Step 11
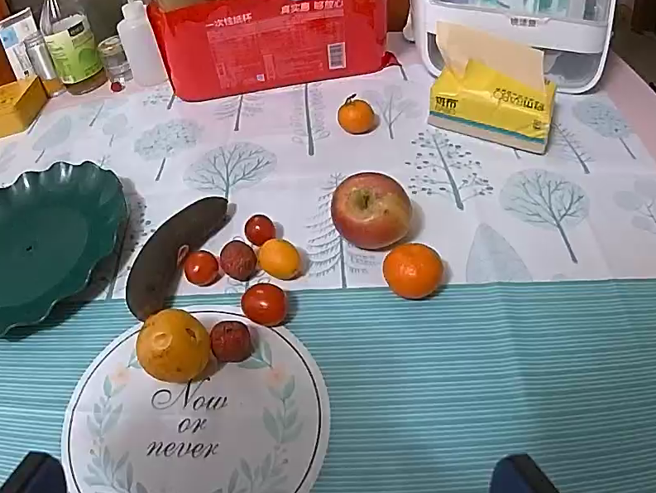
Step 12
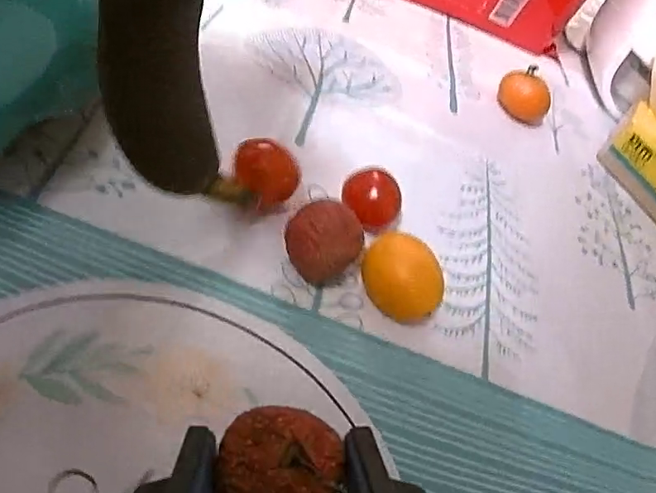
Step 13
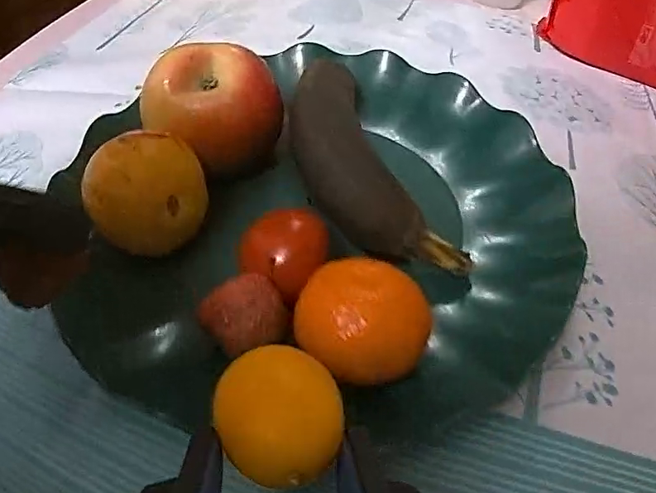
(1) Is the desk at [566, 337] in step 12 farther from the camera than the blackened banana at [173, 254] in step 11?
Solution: no
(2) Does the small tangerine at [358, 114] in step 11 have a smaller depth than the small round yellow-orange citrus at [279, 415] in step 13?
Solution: no
